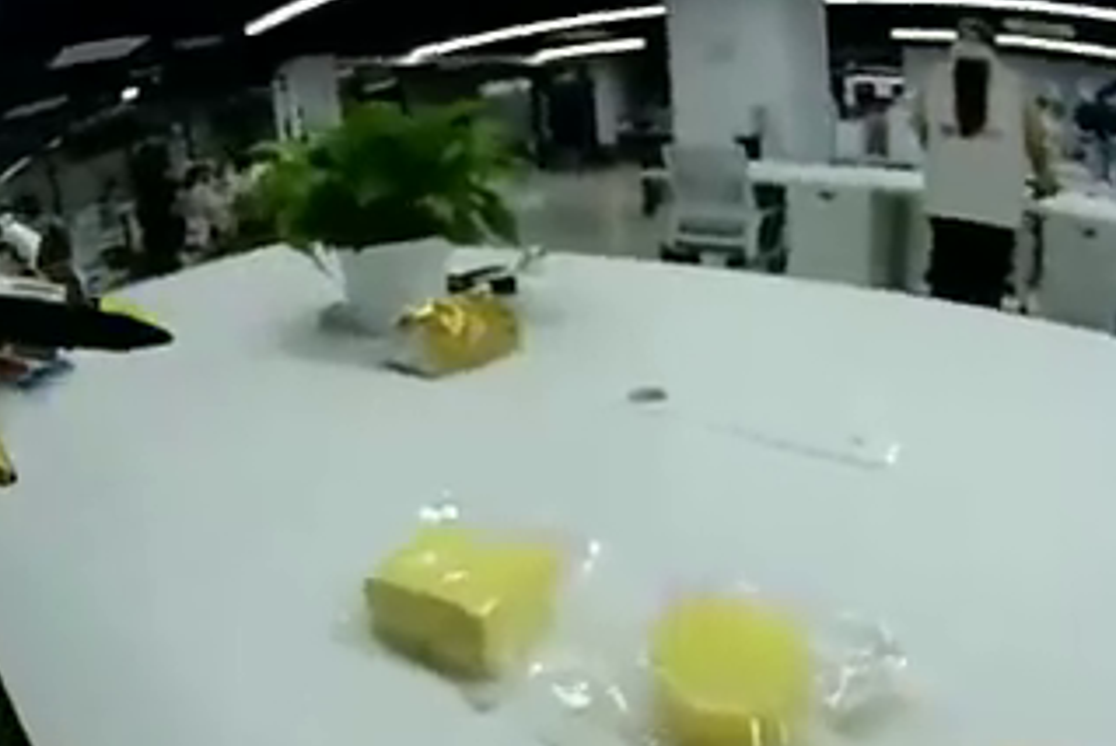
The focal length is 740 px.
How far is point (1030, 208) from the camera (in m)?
2.292
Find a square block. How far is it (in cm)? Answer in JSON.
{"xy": [463, 593], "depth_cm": 38.1}
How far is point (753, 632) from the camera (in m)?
0.328
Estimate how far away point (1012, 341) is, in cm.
80.8
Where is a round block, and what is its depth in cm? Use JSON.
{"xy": [736, 674], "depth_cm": 30.8}
